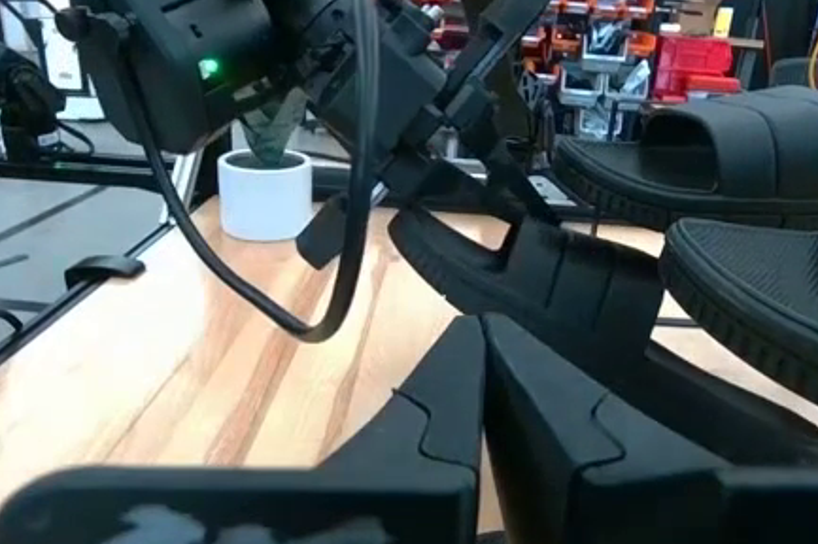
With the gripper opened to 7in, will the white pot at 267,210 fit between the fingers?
Yep
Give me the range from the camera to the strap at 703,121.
That's 0.259m.
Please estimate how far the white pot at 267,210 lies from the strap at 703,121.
It's about 0.436m.
